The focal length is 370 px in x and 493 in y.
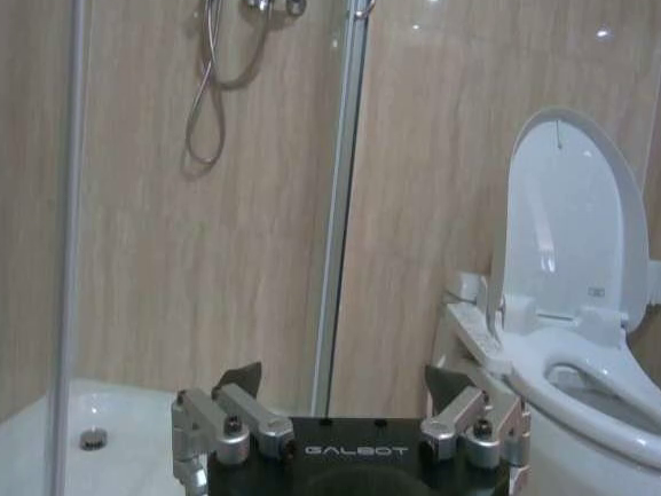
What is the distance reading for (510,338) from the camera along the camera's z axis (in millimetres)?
956

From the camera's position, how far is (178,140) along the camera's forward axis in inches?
47.27

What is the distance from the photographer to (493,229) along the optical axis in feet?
4.240

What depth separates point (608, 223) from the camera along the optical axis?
1.042 m

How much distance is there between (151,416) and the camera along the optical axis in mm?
1150

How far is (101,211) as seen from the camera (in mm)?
1188

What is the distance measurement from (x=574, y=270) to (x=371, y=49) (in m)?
0.789

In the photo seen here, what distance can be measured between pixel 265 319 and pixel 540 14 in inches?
48.10

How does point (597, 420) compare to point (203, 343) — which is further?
point (203, 343)

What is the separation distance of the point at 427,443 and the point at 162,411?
1.219 meters

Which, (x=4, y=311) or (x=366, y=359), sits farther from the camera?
(x=366, y=359)

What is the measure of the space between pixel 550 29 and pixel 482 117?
330mm

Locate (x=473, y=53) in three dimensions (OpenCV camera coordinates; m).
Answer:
(0.488, -0.498, 1.278)

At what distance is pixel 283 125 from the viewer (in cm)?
122.7

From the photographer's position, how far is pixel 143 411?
1155 mm

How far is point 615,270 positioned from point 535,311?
0.823 ft

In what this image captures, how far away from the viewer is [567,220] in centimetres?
103.9

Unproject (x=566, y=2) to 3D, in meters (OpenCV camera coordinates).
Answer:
(0.815, -0.635, 1.297)

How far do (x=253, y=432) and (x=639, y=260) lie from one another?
120.7 cm

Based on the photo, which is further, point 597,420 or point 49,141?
point 49,141

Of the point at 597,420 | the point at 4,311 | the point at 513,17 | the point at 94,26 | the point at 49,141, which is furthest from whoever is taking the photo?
the point at 513,17

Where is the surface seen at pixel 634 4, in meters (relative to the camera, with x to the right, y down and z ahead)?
(1.056, -0.637, 1.314)

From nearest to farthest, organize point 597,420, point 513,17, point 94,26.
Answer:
1. point 597,420
2. point 94,26
3. point 513,17
